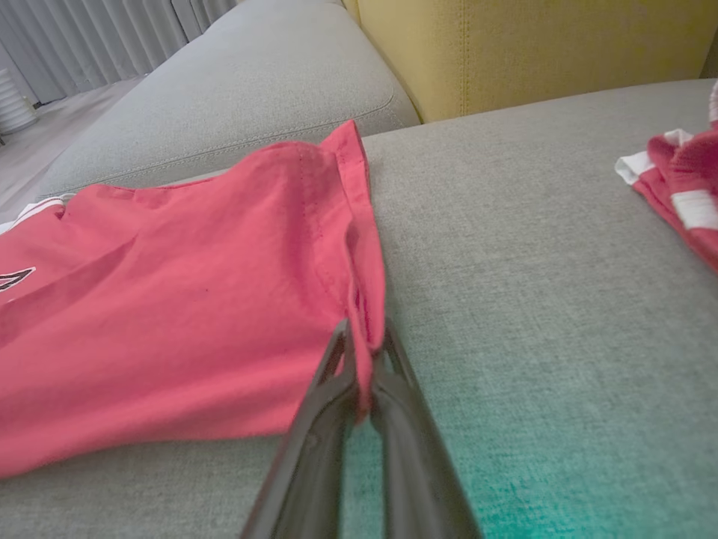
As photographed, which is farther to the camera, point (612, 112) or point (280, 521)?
point (612, 112)

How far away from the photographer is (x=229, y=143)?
47.4cm

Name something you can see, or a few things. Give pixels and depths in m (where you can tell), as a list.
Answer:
- red hem [360,299]
- yellow backrest [539,46]: 0.375 m

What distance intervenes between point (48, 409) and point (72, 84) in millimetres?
4177

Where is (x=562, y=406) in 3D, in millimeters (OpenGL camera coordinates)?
(60, -40, -104)

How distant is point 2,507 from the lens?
0.360 ft

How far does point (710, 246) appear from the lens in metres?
0.122

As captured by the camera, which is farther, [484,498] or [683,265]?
[683,265]

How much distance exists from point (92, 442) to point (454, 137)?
0.858 ft

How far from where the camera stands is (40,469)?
11.8 cm

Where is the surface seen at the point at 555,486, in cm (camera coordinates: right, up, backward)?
(5.1, -5.6, -9.0)

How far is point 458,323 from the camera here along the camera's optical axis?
0.132 meters

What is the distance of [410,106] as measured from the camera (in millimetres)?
523

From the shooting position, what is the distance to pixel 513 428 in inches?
4.02

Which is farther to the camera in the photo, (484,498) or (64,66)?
(64,66)

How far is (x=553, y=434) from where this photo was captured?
99 millimetres

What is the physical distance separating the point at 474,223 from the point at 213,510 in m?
0.151

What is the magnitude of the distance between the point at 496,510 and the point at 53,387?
142mm
